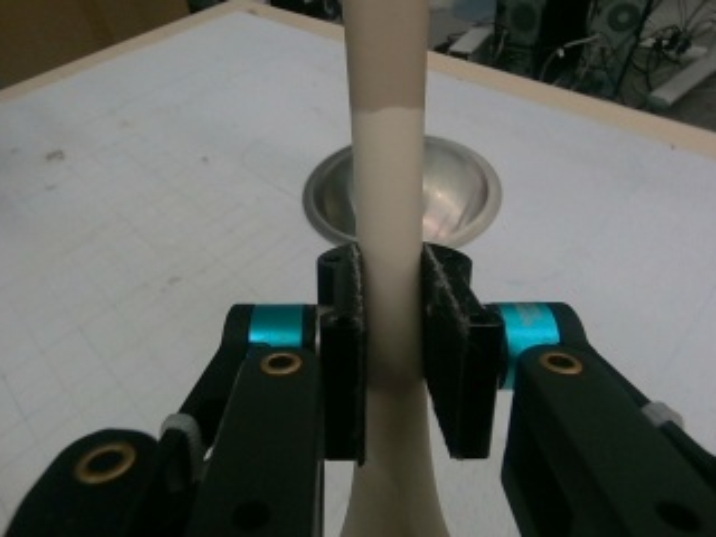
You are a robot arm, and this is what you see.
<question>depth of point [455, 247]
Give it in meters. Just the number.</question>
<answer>0.321</answer>
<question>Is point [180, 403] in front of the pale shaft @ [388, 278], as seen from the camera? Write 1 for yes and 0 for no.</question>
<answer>0</answer>
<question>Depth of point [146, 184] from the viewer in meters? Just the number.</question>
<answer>0.404</answer>
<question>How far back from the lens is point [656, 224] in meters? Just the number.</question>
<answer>0.325</answer>
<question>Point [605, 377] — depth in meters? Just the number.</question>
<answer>0.066</answer>
